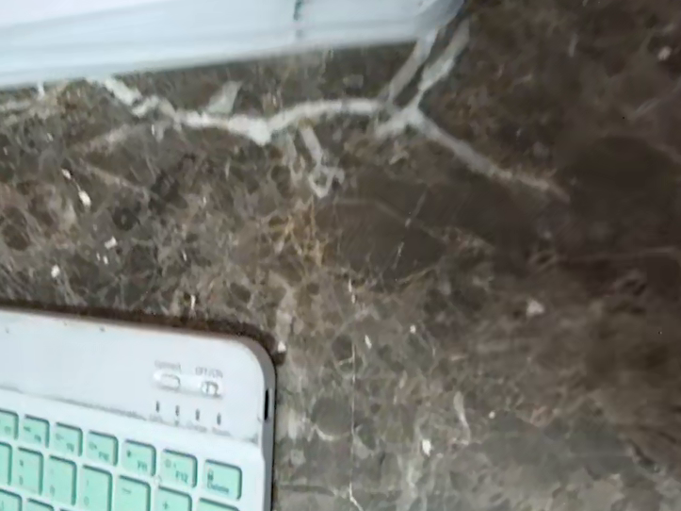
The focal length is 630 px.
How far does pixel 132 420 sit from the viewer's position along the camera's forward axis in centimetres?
21.0

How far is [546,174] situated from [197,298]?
0.359ft

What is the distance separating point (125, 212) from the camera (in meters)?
0.213

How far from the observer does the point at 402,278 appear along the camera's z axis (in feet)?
0.579

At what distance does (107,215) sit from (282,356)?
0.081 metres

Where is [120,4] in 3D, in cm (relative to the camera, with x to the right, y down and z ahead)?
(-6.3, -6.6, 17.4)

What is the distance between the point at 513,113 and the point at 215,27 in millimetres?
83

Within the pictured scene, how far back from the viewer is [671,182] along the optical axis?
0.504 feet

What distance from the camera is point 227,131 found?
19.8cm

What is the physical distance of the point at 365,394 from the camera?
180mm

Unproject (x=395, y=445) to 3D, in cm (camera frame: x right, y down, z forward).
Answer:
(1.4, 4.9, 17.7)

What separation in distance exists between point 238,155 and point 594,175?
10.0 centimetres

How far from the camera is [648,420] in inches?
6.08

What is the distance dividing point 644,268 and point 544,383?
34mm

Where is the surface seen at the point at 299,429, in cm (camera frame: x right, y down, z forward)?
(-1.3, 4.8, 18.8)

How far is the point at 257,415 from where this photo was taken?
0.191 m

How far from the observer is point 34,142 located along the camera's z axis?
0.755 ft

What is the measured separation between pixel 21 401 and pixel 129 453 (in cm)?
5.5
